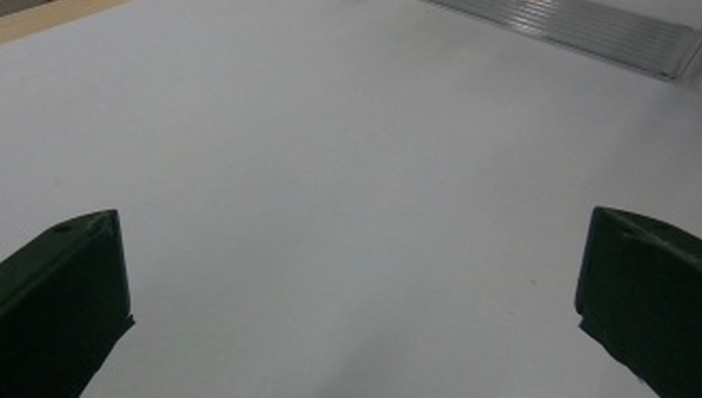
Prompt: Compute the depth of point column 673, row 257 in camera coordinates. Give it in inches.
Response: About 3.0 inches from the camera.

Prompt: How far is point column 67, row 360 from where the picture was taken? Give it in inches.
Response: Depth: 2.6 inches.

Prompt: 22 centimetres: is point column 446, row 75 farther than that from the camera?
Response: yes

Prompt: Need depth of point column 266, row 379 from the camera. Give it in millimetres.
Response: 163 millimetres or so.

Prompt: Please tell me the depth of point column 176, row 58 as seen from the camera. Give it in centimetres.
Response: It's roughly 30.4 centimetres from the lens.

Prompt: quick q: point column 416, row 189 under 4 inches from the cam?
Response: no

